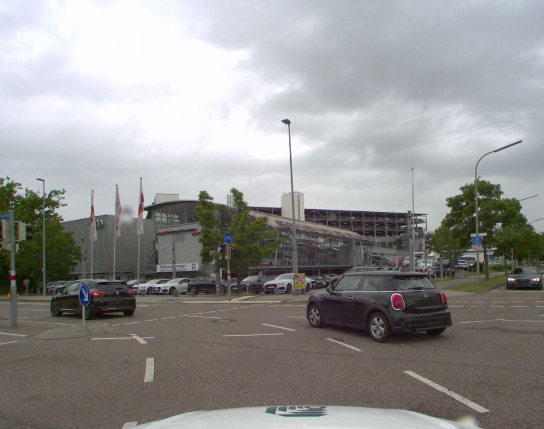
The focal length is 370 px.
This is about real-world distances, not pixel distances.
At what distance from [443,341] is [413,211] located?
21.9 meters

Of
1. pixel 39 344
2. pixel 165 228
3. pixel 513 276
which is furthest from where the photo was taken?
pixel 165 228

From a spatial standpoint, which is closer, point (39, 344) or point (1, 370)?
point (1, 370)

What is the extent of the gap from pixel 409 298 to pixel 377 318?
2.65 feet

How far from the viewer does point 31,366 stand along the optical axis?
248 inches

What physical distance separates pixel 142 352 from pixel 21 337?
4658 millimetres

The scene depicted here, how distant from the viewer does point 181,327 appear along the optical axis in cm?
1002

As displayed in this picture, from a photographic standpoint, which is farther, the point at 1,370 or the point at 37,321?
the point at 37,321

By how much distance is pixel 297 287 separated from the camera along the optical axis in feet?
69.5

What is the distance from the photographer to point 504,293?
61.9 ft

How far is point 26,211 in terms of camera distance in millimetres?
45683

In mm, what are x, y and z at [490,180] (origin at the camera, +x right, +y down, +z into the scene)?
(16479, -2468, 27670)

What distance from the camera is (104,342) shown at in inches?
320

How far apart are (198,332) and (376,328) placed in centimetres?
435

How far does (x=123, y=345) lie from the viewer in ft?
25.5

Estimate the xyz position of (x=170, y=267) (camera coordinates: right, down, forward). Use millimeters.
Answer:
(-13776, 7346, 51091)

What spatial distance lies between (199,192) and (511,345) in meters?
20.1

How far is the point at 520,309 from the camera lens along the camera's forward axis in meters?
11.5

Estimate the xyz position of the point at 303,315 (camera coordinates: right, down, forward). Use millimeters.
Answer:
(1043, 3306, 11860)

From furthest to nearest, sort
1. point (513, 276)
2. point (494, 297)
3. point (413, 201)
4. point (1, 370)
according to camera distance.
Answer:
point (413, 201) → point (513, 276) → point (494, 297) → point (1, 370)

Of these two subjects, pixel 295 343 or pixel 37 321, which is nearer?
pixel 295 343

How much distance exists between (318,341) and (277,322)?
3.13 meters

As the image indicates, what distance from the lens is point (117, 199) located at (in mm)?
30710
